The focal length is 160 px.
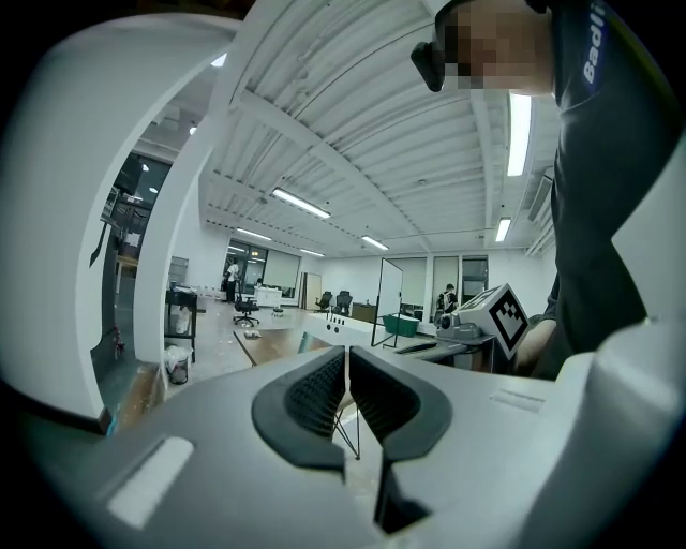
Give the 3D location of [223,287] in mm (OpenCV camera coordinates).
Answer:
(-4331, 674, 4920)

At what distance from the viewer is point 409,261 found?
16.643ft

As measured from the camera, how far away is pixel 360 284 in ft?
18.29

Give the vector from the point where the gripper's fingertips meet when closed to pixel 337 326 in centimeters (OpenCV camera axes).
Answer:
(-15.9, 94.4, 259.1)

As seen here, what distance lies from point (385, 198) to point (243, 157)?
2.43m

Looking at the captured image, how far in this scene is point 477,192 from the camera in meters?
2.04

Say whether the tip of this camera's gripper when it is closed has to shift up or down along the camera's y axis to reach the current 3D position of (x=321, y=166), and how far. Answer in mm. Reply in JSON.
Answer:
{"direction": "up", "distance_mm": 1579}

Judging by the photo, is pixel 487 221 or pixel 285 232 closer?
pixel 487 221

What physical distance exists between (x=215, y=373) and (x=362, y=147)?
3.19 m

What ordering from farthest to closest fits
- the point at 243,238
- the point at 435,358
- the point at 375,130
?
the point at 243,238 → the point at 375,130 → the point at 435,358

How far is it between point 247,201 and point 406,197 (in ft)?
11.49

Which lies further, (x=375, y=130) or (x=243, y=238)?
(x=243, y=238)

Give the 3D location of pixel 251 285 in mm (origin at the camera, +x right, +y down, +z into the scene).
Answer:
(-3253, 581, 5101)

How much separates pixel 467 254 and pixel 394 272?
117.93 inches

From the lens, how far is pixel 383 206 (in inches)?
108.42

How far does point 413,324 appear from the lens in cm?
428.6

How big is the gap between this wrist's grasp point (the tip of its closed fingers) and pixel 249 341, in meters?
1.11

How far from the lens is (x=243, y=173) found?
7.628ft

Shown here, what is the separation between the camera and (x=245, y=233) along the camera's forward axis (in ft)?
15.95

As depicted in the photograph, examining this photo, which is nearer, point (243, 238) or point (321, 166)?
point (321, 166)

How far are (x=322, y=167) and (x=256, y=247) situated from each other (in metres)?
4.06

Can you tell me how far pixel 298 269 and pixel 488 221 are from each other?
5.82 m

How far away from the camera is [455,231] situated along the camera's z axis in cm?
349.4

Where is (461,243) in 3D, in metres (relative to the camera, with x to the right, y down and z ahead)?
(3.263, -0.706, 3.984)

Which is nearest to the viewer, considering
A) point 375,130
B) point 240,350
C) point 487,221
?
point 375,130

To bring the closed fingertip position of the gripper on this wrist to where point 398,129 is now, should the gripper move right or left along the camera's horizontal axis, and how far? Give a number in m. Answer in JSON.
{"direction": "right", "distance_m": 0.559}

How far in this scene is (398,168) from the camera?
2.01m
